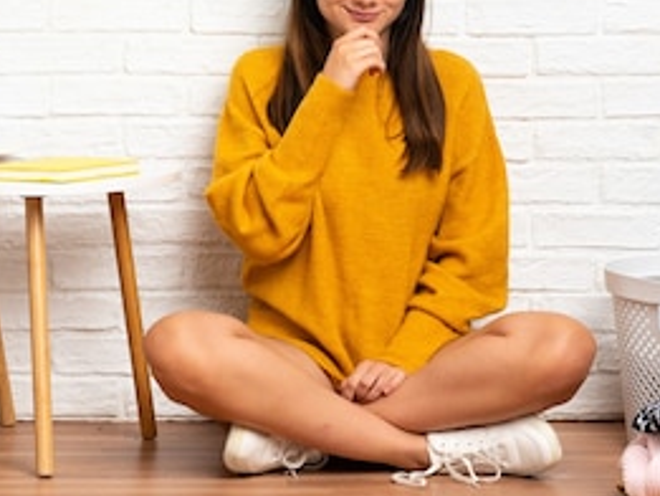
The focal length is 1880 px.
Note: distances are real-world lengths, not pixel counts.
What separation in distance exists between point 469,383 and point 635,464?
405 mm

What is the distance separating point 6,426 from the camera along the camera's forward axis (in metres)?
3.41

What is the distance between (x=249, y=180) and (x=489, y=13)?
603 mm

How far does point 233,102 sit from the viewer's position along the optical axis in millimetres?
3262

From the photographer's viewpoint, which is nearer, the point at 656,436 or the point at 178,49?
the point at 656,436

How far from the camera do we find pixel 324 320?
322 cm

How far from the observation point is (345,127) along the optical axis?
127 inches

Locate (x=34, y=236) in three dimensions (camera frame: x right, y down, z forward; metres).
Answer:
(-0.47, -0.02, 2.98)

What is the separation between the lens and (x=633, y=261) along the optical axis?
340 cm

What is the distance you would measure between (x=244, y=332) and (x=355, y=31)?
0.53 metres

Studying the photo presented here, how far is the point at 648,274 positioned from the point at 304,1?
80 cm

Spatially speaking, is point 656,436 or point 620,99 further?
point 620,99

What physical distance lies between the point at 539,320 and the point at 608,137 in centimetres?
56

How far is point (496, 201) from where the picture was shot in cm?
330

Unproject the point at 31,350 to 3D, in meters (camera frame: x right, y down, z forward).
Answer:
(-0.51, 0.17, 3.21)

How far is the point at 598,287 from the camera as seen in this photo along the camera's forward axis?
349cm

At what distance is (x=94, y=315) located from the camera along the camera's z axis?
11.4 ft

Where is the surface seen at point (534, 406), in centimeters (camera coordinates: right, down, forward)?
(33, 25, 304)

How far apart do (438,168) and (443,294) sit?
0.72 ft

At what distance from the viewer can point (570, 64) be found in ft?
11.3
